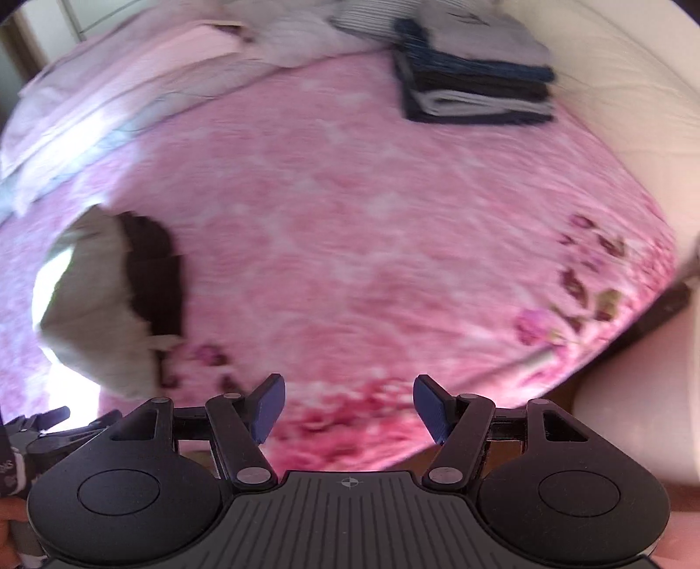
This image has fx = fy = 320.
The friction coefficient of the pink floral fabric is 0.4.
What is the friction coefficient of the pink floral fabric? It is 0.4.
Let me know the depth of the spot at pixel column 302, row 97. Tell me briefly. Maybe 52.3 cm.
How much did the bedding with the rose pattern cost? I can't tell its price from a photo.
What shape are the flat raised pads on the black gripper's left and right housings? Oval.
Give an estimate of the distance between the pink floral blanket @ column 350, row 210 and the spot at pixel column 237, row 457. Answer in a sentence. My estimate is 37.9 cm.
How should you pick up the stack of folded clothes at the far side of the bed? Support it from underneath and keep it level so the folded layers don't slip or come undone.
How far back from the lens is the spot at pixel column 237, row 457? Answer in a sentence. That's 6.3 cm.
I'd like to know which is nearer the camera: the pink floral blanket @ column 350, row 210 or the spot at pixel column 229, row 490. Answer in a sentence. The spot at pixel column 229, row 490 is closer.
